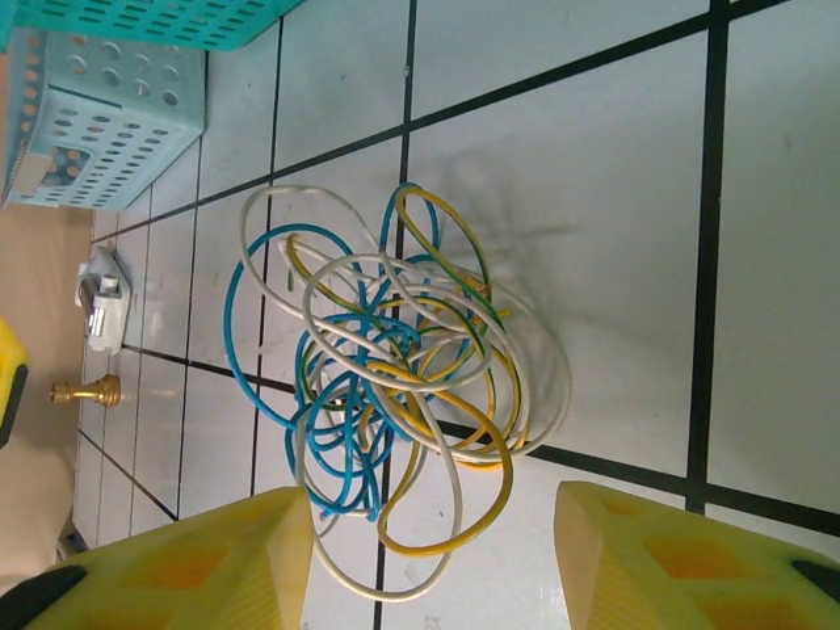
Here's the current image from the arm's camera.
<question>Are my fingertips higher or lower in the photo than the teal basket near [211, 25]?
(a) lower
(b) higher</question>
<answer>a</answer>
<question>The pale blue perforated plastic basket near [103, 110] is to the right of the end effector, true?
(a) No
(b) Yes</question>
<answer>a</answer>
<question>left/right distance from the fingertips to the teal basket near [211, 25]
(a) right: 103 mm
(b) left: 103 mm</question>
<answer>b</answer>
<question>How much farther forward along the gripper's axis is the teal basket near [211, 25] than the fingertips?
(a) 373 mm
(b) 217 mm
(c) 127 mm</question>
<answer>b</answer>
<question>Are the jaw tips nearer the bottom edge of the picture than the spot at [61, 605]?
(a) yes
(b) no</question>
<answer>b</answer>
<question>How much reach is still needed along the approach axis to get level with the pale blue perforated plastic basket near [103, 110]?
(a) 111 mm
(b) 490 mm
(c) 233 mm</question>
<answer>c</answer>
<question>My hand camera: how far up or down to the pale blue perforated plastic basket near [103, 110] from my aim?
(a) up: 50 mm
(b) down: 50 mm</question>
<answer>a</answer>
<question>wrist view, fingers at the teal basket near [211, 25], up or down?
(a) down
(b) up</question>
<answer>b</answer>
